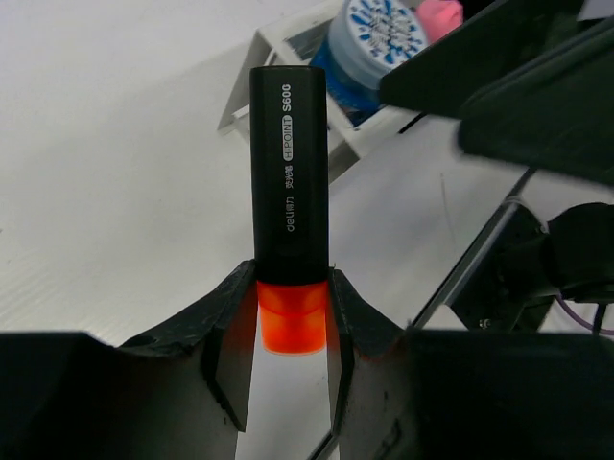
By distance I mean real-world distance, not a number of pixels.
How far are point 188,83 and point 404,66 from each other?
~25.3 centimetres.
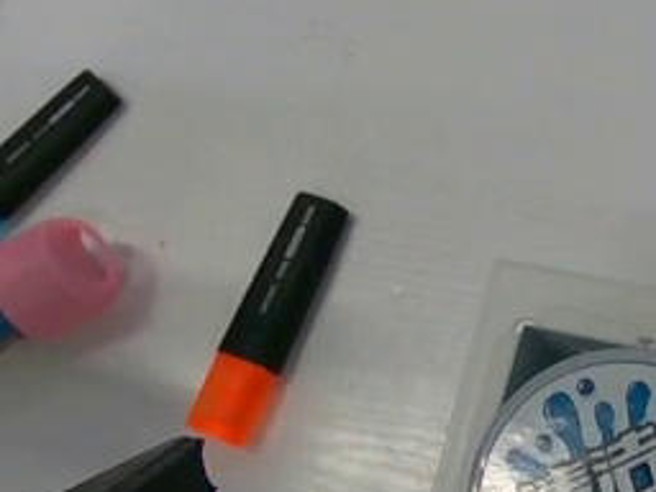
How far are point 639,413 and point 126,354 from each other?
~28.3 centimetres.
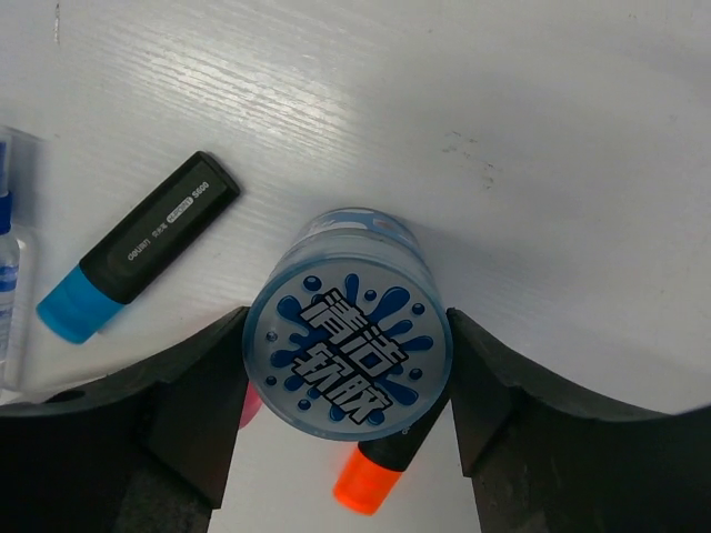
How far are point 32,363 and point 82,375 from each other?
~2.4 centimetres.
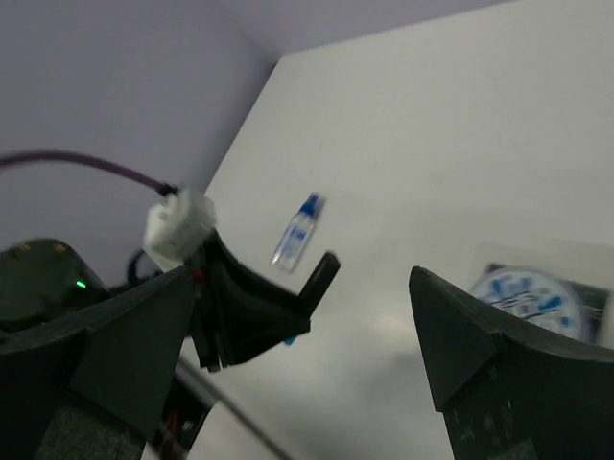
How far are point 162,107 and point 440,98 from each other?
~58.6 centimetres.
